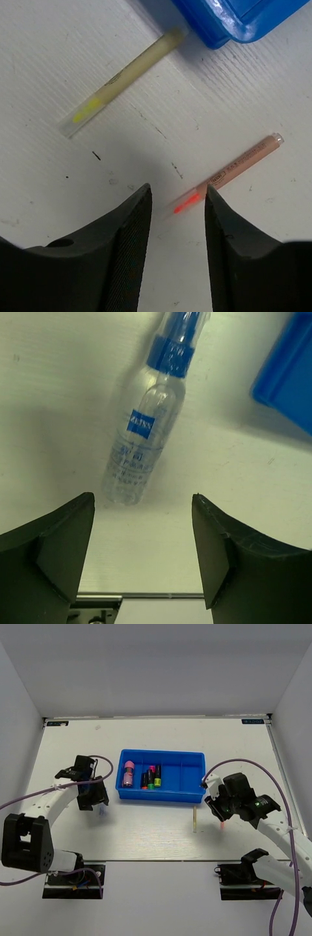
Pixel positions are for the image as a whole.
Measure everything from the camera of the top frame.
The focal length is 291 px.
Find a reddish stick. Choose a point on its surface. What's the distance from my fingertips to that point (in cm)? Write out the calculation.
Where the fingertips would meet: at (177, 190), depth ≈ 14.9 cm
Reddish stick: at (241, 162), depth ≈ 23.8 cm
Ahead = object depth − fingertip depth = 23.8 − 14.9 = 8.9 cm
Right of the fingertips ≈ 4.9 cm
Down from the fingertips ≈ -1.4 cm
Distance = √(ahead² + right² + down²) = √(8.9² + 4.9² + (-1.4)²) = 10.3 cm
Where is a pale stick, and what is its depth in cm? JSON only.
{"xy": [124, 75], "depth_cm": 21.0}
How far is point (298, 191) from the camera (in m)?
0.255
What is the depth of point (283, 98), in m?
0.232
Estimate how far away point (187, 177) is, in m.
0.241
